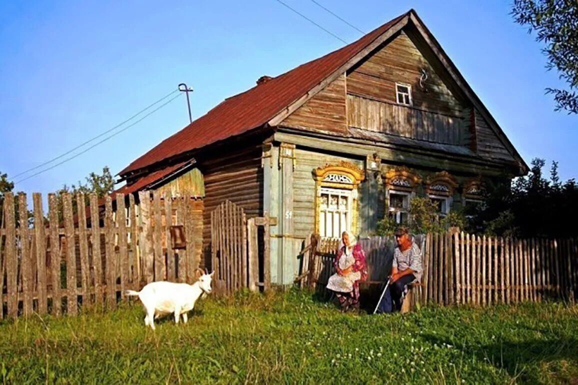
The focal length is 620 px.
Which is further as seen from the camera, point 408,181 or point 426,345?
point 408,181

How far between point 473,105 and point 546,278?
24.7 ft

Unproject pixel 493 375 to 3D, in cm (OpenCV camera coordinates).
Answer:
(198, 178, 602)

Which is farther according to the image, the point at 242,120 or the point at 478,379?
the point at 242,120

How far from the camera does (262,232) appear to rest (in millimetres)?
14148

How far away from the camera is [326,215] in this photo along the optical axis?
15.1m

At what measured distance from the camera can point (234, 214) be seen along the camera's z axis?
13.3 m

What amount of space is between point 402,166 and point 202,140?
5.44 metres

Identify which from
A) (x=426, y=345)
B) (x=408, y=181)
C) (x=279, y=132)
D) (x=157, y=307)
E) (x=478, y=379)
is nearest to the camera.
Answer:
(x=478, y=379)

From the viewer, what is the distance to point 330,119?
588 inches

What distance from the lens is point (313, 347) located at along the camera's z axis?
7164 millimetres

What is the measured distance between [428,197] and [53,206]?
32.7ft

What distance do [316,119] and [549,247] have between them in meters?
5.86

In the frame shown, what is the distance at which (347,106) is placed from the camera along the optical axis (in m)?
15.6

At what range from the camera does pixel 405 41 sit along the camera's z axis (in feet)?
56.5

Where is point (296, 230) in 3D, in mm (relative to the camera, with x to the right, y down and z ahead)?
(167, 877, 14328)

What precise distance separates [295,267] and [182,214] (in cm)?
317

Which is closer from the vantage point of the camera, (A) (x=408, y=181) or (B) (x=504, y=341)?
(B) (x=504, y=341)

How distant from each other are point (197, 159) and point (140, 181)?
1944 mm

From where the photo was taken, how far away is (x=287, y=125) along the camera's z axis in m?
14.0

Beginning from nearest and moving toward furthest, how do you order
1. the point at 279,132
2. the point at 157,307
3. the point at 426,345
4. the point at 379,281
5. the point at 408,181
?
1. the point at 426,345
2. the point at 157,307
3. the point at 379,281
4. the point at 279,132
5. the point at 408,181

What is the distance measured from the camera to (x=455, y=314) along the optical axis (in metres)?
9.70

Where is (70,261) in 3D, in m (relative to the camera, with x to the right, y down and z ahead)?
(-3.61, 1.15, 10.23)
